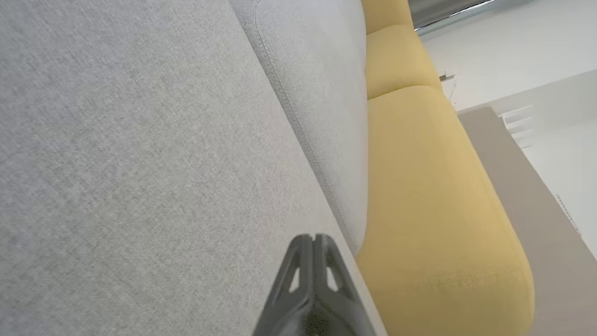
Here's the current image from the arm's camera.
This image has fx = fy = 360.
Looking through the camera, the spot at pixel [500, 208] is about eighty-seven centimetres away.
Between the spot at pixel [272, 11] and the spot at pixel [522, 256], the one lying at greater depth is the spot at pixel [522, 256].
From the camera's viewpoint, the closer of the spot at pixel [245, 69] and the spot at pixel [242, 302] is the spot at pixel [242, 302].
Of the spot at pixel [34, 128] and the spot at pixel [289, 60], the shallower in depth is the spot at pixel [34, 128].
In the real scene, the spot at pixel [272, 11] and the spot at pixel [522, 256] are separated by seventy centimetres, point to point.
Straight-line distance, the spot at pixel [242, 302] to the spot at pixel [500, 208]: eighty-four centimetres.
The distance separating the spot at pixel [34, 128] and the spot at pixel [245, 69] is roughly twenty-four centimetres.
